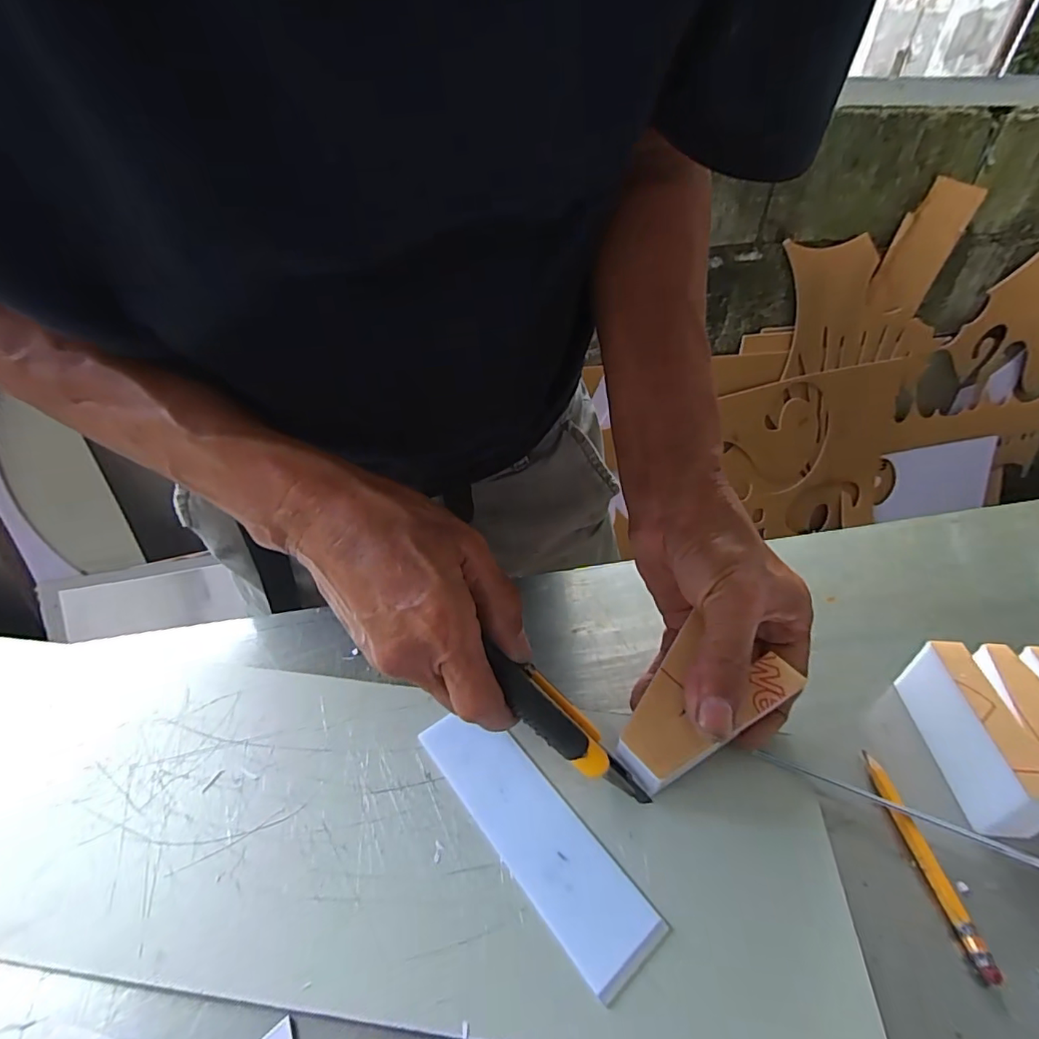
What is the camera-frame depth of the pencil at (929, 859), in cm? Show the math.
Opposite edges: (866, 751), (995, 985)
Real span across the line of sight ≈ 12.3 cm
Apparent span = √((995 - 866)² + (985 - 751)²) = 267 px
Focal length ≈ 530 px
Depth = focal length × real span / apparent span = 530 × 12.3 / 267 = 24.4 cm
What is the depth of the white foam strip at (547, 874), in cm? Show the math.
Opposite edges: (447, 715), (631, 978)
Real span across the line of sight ≈ 15.2 cm
Apparent span = √((631 - 447)² + (978 - 715)²) = 321 px
Depth = focal length × real span / apparent span = 530 × 15.2 / 321 = 25.1 cm
